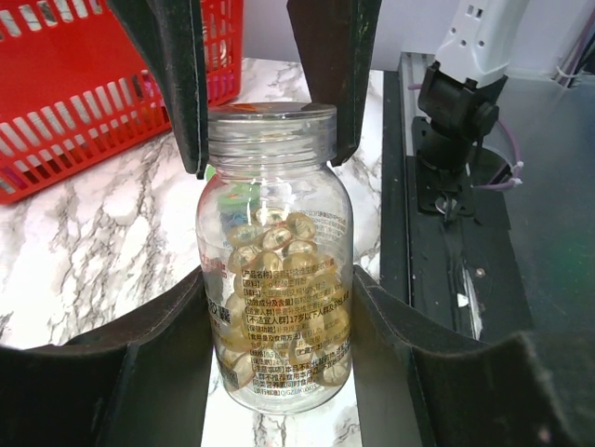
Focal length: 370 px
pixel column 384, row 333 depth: 81 millimeters
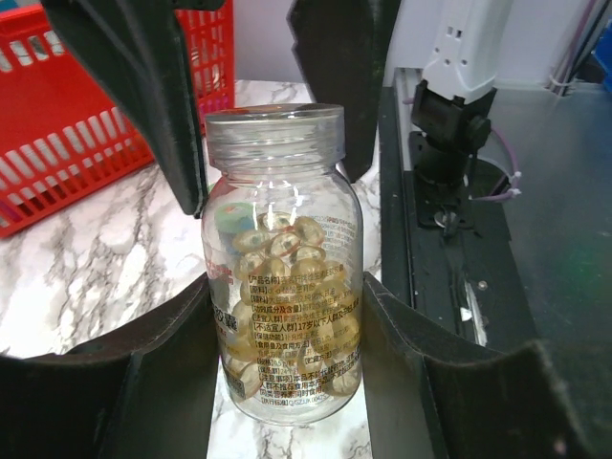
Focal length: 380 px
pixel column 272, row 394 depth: 114 millimeters
